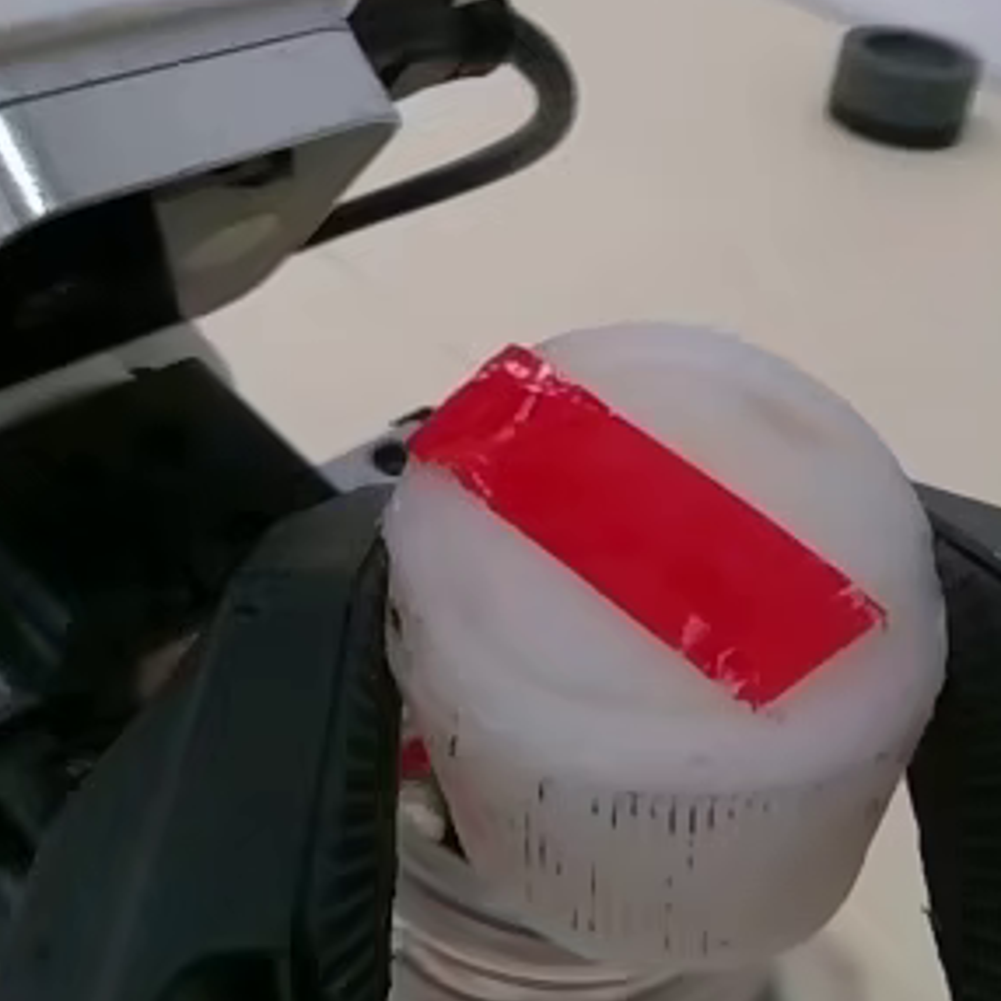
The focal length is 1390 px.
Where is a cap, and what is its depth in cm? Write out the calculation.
Pixel: (649, 575)
Opposite edges: (656, 325), (677, 966)
Size in pixels = sqrt((677 - 656)^2 + (966 - 325)^2) = 641 px
Physical size: about 4.0 cm
Distance from the camera = focal length * physical size / size in pixels = 1390 * 4.0 / 641 = 8.7 cm
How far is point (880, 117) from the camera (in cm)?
60.4
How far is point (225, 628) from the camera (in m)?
0.075
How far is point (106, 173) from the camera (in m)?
0.102
